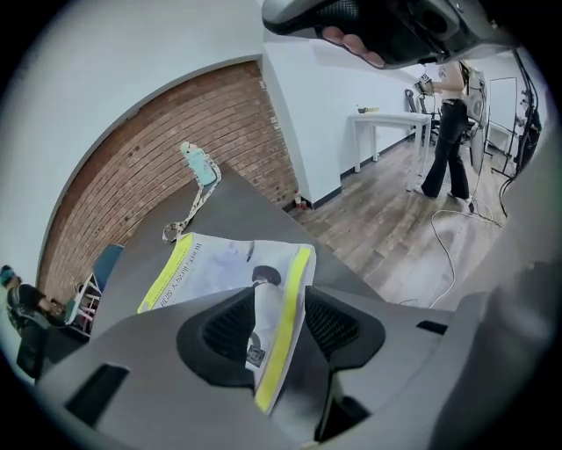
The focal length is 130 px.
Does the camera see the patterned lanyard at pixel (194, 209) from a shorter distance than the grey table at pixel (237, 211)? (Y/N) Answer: N
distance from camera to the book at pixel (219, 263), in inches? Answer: Roughly 7.6 inches
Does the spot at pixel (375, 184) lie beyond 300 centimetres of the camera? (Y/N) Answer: N
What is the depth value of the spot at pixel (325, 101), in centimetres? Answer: Roughly 100.2 centimetres
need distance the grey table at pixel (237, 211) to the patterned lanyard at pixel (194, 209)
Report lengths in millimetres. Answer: Roughly 245 millimetres
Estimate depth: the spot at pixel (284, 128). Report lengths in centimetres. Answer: Roughly 111.3 centimetres
